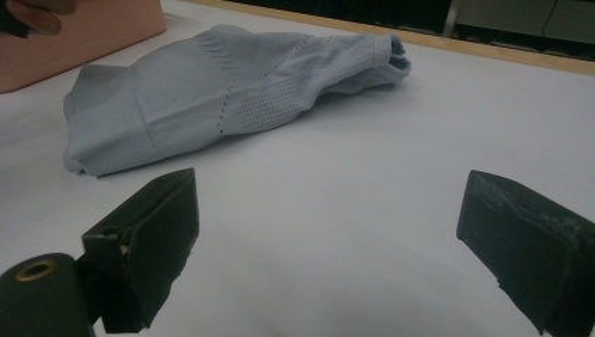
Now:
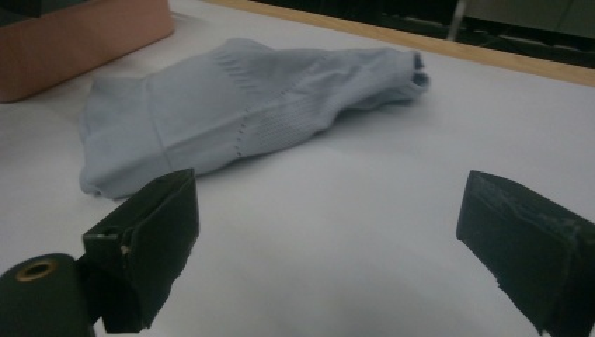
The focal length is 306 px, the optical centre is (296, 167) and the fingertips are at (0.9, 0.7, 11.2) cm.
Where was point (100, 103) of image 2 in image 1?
[87, 85]
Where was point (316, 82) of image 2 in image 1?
[297, 64]
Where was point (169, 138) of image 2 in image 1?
[151, 114]
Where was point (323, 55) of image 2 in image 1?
[304, 39]
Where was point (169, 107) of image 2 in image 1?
[152, 86]
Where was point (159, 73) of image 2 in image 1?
[144, 56]
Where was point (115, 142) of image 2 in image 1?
[99, 119]
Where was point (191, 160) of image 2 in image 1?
[173, 137]
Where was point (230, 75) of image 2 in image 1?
[213, 56]
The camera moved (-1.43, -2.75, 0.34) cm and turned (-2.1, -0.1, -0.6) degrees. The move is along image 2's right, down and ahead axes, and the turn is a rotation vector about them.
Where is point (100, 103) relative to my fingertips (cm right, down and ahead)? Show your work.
Match in image 1: (87, 85)
Lens distortion: small
Without the rotation = (87, 85) rotated by (2.1, 0.1, 0.6) degrees = (86, 71)
Disparity in y = 71 - 103 = -32 px
Pixels from centre = 71 - 167 = -96 px
Depth = (focal length * move down - pixels from centre * move ahead) / disparity = (306 * (-2.75) - (-96) * 0.34) / (-32) = (-841.5 - (-32.64)) / (-32) = -808.86 / (-32) = 25.3 cm
Right of the camera: about -16.4 cm
Down from the camera: about -5.4 cm
From the fingertips = (right, down, depth) - fingertips = (-16.4, -5.4, 25.3) - (0.9, 0.7, 11.2) = (-17.3, -6.1, 14.1) cm
Between the fingers? no
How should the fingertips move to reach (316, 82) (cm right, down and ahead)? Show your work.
Match in image 1: (297, 64)
Lens distortion: small
Without the rotation = (297, 64) rotated by (2.1, 0.1, 0.6) degrees = (299, 51)
Disparity in y = 51 - 82 = -31 px
Pixels from centre = 51 - 167 = -116 px
Depth = (focal length * move down - pixels from centre * move ahead) / disparity = (306 * (-2.75) - (-116) * 0.34) / (-31) = (-841.5 - (-39.44)) / (-31) = -802.06 / (-31) = 25.9 cm
Right of the camera = (x - centre x) * depth / focal length = (316 - 296) * 25.9 / 306 = 1.7 cm
Down from the camera = (y - centre y) * depth / focal length = (82 - 167) * 25.9 / 306 = -7.2 cm
From the fingertips = (right, down, depth) - fingertips = (1.7, -7.2, 25.9) - (0.9, 0.7, 11.2) = (0.8, -7.9, 14.7) cm
Between the fingers? no
